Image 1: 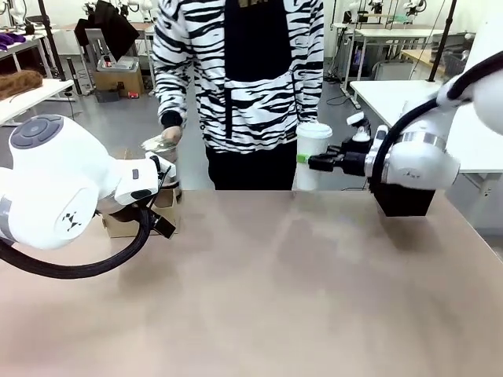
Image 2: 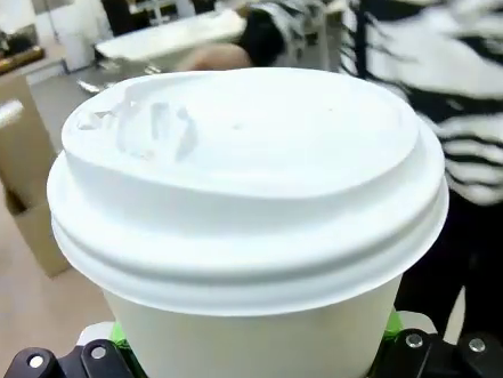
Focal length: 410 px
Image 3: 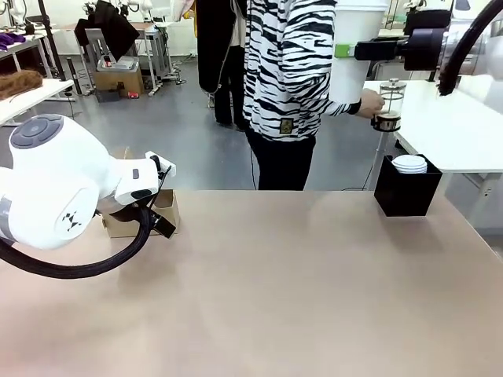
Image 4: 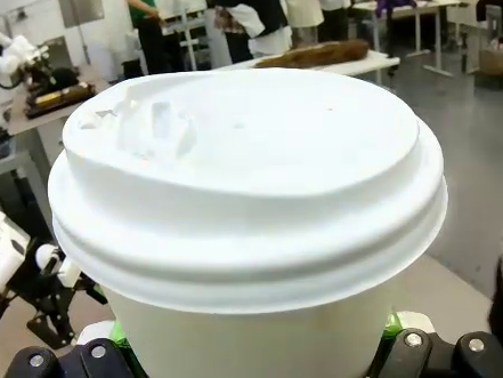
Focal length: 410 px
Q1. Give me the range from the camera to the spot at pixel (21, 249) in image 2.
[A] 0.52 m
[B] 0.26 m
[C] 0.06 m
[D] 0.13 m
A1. A

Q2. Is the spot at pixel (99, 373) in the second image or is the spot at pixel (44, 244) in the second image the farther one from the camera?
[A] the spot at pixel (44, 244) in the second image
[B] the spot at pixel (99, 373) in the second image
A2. A

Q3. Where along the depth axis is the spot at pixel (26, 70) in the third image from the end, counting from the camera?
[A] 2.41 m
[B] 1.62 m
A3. B

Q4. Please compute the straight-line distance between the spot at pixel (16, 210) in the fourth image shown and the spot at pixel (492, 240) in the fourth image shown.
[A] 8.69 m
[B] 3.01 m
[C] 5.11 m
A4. B

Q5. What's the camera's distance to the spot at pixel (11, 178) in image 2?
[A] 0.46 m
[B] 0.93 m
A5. A

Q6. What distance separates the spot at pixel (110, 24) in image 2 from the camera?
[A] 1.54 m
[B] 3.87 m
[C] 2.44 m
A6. B

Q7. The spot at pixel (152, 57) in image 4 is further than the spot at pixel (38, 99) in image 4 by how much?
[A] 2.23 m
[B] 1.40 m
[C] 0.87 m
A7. A

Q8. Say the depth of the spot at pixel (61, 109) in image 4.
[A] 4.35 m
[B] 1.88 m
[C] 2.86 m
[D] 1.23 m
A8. B

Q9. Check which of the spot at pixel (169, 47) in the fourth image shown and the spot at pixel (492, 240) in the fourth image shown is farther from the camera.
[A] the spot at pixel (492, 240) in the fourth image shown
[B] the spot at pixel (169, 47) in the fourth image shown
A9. B

